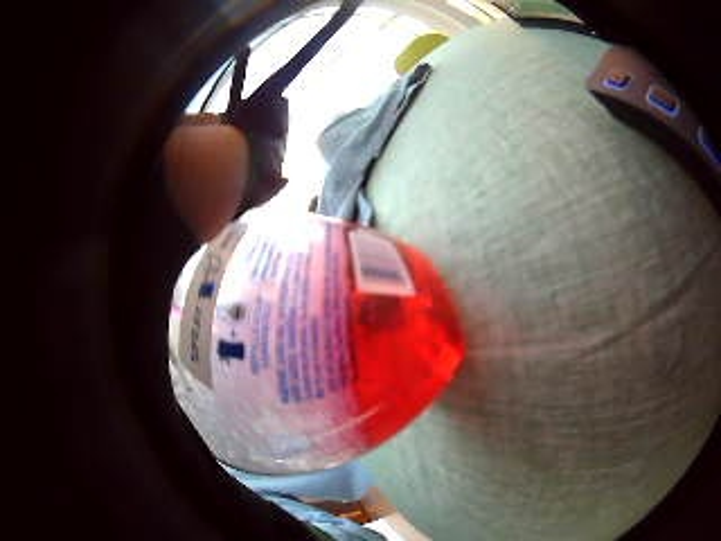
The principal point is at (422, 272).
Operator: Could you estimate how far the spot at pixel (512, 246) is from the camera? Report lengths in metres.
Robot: Looks like 0.050 m.
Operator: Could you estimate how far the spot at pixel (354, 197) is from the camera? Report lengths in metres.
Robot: Looks like 0.202 m.
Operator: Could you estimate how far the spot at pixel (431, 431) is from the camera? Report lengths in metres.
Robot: Looks like 0.076 m.
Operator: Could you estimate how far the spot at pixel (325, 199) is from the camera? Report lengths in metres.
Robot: Looks like 0.222 m.
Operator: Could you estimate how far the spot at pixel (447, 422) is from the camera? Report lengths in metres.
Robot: Looks like 0.068 m.
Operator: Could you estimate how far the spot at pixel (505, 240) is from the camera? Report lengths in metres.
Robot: Looks like 0.052 m.
